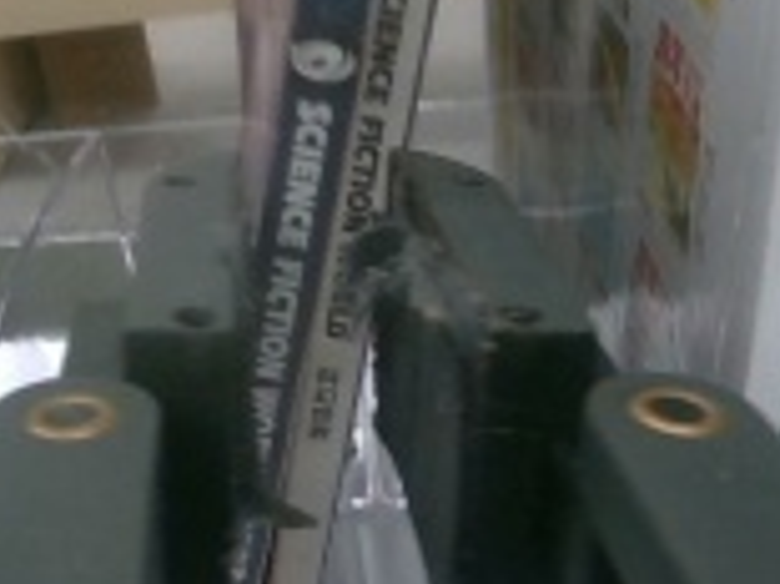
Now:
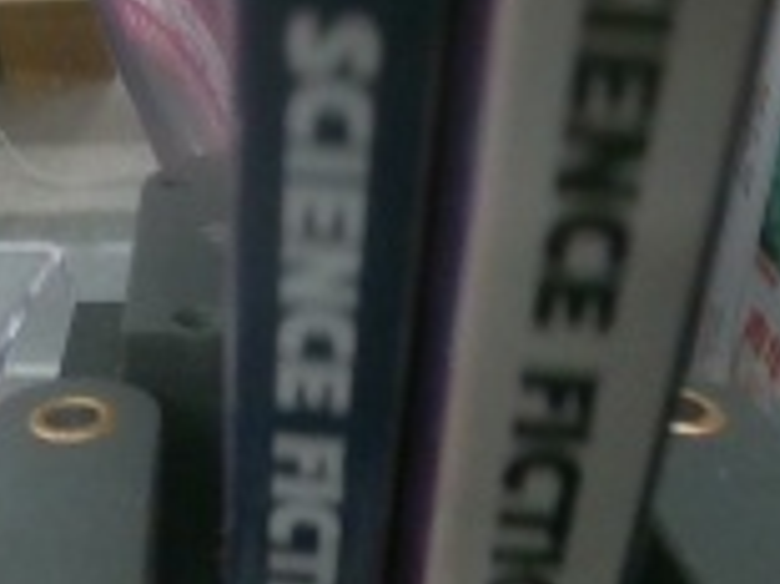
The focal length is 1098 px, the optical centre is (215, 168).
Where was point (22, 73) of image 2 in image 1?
[69, 105]
